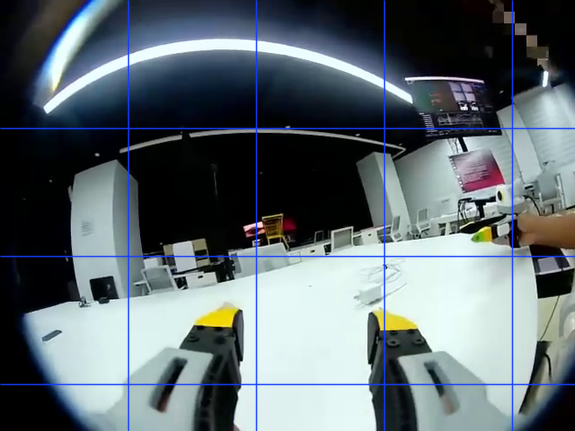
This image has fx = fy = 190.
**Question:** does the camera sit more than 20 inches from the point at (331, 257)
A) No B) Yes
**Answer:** B

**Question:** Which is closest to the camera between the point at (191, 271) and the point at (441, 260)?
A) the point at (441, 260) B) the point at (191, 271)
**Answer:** A

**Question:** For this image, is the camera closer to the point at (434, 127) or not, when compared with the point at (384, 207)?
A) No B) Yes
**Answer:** B

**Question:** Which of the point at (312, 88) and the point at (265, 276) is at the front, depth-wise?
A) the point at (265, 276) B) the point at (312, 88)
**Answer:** A

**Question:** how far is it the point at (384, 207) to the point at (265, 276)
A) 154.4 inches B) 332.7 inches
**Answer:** A

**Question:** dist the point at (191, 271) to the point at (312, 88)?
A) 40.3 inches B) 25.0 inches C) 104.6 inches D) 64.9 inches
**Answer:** C

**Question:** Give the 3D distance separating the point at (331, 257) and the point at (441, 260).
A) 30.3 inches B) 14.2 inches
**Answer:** A

